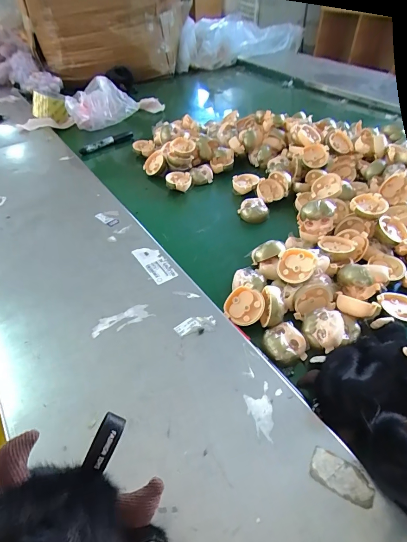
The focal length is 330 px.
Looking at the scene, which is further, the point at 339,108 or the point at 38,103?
the point at 339,108

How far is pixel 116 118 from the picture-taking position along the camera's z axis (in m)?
0.86

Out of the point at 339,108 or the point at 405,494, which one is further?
the point at 339,108

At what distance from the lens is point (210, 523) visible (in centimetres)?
24.6

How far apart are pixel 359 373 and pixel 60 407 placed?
0.949 feet

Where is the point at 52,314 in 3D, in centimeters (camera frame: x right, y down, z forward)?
(-18.0, 5.2, 39.0)

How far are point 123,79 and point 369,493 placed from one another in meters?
1.21

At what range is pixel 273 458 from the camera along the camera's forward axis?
0.28 m

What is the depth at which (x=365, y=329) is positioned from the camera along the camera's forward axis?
1.263 ft

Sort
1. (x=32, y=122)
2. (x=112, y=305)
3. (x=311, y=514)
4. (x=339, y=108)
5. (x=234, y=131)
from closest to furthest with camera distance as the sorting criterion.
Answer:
(x=311, y=514)
(x=112, y=305)
(x=234, y=131)
(x=32, y=122)
(x=339, y=108)

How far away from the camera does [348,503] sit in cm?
25.2

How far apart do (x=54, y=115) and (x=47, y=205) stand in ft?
1.35

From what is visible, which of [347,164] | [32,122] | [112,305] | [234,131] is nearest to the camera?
[112,305]

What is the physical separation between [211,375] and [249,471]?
8.8 cm

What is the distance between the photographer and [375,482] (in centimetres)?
26.4

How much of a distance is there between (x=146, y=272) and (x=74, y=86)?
0.89 m

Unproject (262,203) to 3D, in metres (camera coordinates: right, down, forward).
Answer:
(0.102, -0.116, 0.564)

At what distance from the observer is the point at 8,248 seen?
1.546 ft

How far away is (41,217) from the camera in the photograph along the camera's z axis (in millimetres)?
530

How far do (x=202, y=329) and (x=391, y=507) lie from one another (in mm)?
220

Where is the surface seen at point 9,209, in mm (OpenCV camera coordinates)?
(-317, -101, 538)

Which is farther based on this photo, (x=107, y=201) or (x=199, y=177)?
(x=199, y=177)

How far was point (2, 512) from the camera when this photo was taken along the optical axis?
144 millimetres
